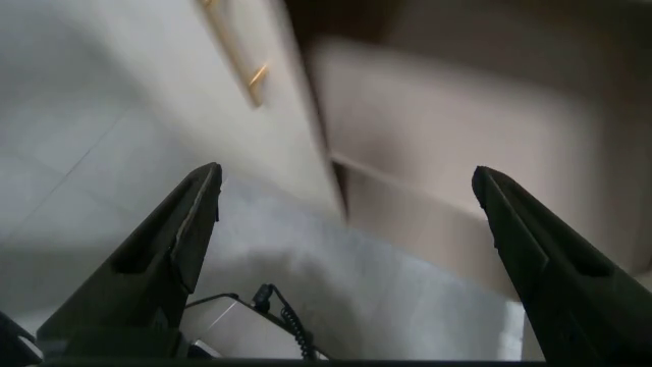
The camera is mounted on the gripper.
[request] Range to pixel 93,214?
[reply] Estimated at 27.0 in.
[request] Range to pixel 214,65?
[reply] Estimated at 14.9 in.
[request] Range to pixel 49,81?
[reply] Estimated at 20.6 in.
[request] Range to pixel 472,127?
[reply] Estimated at 20.2 in.
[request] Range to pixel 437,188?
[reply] Estimated at 18.9 in.
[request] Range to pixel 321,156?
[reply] Estimated at 18.0 in.
